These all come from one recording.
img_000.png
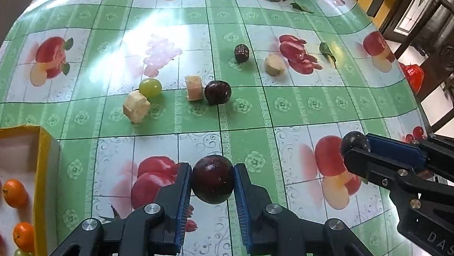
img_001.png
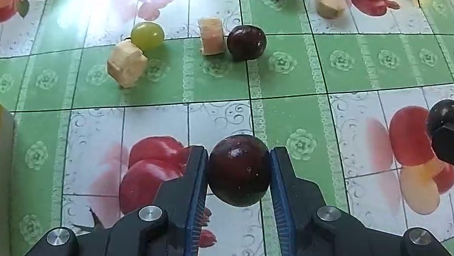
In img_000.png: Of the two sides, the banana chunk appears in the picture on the left.
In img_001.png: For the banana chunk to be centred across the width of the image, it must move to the right.
